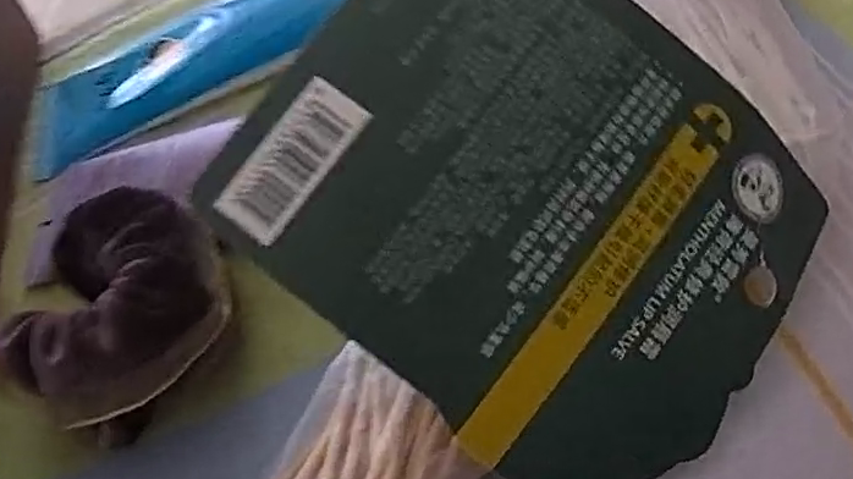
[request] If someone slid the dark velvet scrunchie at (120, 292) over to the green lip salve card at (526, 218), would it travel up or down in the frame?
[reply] up
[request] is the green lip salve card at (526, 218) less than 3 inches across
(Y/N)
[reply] N
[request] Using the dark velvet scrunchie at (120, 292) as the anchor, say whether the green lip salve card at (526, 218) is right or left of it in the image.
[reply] right
